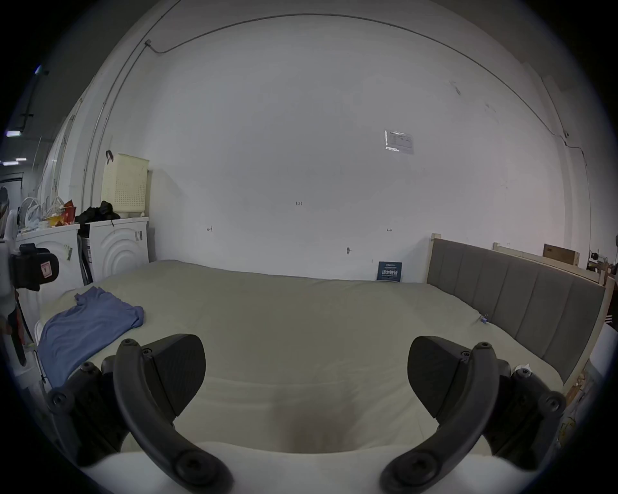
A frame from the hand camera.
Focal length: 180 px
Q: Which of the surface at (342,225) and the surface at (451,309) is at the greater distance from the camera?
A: That would be the surface at (342,225).
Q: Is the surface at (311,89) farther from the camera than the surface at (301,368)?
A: yes
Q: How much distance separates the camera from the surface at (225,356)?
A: It's roughly 39.5 cm from the lens.
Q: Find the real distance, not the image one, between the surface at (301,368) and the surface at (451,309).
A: ~68.8 cm
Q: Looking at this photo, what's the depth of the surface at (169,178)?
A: 115.2 cm.
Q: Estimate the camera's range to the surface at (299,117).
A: Approximately 105.4 cm.
